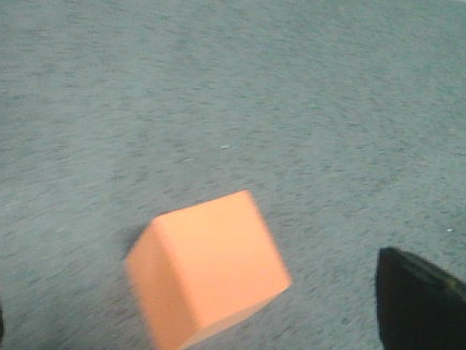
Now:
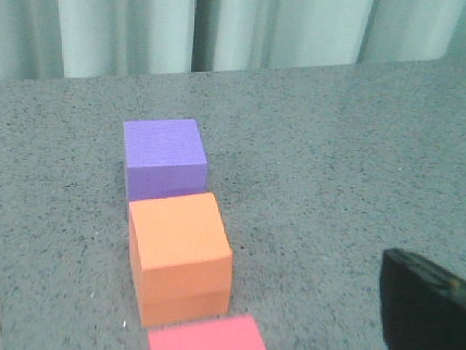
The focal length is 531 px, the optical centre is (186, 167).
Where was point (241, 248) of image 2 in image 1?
out of view
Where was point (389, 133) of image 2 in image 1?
[227, 89]
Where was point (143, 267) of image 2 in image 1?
out of view
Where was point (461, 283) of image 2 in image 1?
on the gripper
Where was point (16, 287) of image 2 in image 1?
out of view
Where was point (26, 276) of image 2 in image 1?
out of view
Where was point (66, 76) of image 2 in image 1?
out of view
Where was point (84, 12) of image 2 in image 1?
out of view
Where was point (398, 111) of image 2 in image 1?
[246, 57]
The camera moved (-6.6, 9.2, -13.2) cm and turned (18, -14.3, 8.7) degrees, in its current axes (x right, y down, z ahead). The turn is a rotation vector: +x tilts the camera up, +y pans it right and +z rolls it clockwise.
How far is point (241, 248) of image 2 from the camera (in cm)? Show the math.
In image 1: out of view, so can't triangulate
Depth by eye ~ 41.0 cm
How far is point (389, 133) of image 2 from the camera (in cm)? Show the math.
In image 1: (227, 89)
Lens distortion: small
Without the rotation = (227, 89) rotated by (-18, 14.3, -8.7) degrees = (367, 242)
Shift in y = 242 - 133 = 109 px
Pixels from centre = 242 - 167 = 75 px
Depth = (focal length * move down - pixels from centre * move ahead) / shift = (531 * 9.2 - 75 * (-13.2)) / 109 = (4885.2 - (-990)) / 109 = 5875.2 / 109 = 53.9 cm
